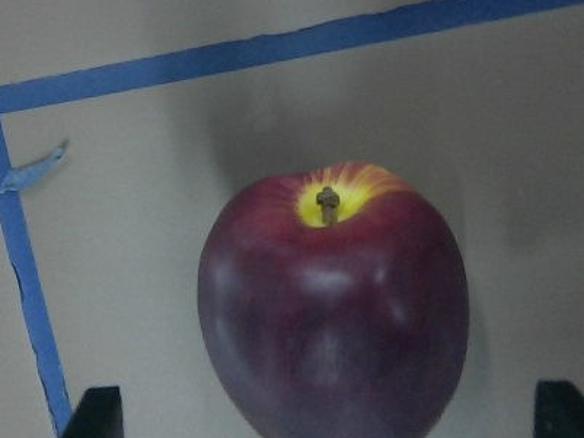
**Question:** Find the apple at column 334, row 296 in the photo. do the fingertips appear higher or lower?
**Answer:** lower

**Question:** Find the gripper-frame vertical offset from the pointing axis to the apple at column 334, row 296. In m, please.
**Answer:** 0.021 up

